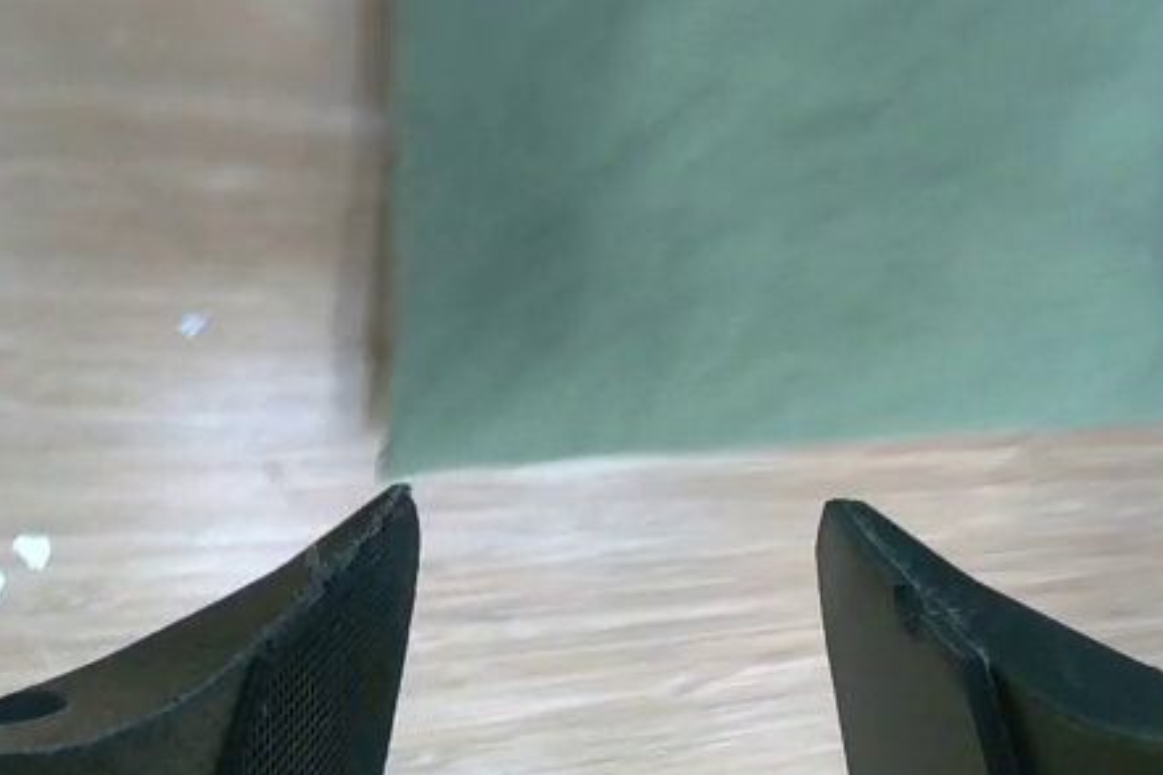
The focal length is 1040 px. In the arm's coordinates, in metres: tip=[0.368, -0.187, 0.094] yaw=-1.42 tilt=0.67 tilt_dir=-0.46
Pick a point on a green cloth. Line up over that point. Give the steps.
Green cloth: pixel (861, 88)
Where the gripper would land: (484, 367)
Gap right in the picture: about 0.079 m
Gap up in the picture: about 0.053 m
Picture right, in the arm's axes = (cos(yaw), sin(yaw)) = (cos(-1.42), sin(-1.42)) = (0.150, -0.989)
Picture up, in the arm's axes = (-sin(yaw), cos(yaw)) = (0.989, 0.150)
Move = gap right * picture right + gap up * picture up = 0.079 * (0.150, -0.989) + 0.053 * (0.989, 0.150) = (0.064, -0.070) m
Target = tip + move = (0.368, -0.187) + (0.064, -0.070) = (0.432, -0.257) m
Distance to move = sqrt(0.064^2 + (-0.070)^2) = 0.095 m
Lined up already (within 0.02 m)? 0.095 >= 0.02, so no
